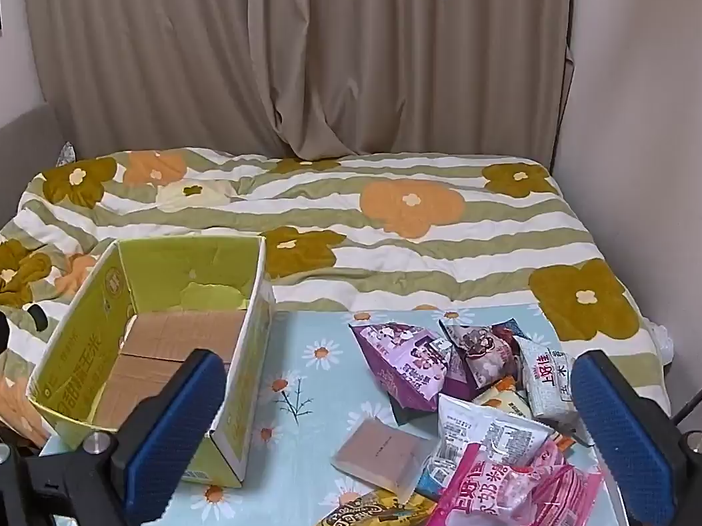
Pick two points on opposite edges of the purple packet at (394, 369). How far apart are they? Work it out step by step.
Physical size ≈ 8.0 cm
Edge pixels: (390, 395), (402, 324)
Apparent size = sqrt((402 - 390)^2 + (395 - 324)^2) = 72 px
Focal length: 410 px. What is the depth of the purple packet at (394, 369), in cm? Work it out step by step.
Depth = focal length * physical size / apparent size = 410 * 8.0 / 72 = 45.6 cm
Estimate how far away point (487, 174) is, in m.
1.28
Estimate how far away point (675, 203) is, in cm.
82.5
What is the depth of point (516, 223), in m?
1.05
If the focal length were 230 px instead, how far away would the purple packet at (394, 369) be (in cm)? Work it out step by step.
Depth = focal length * physical size / apparent size = 230 * 8.0 / 72 = 25.6 cm
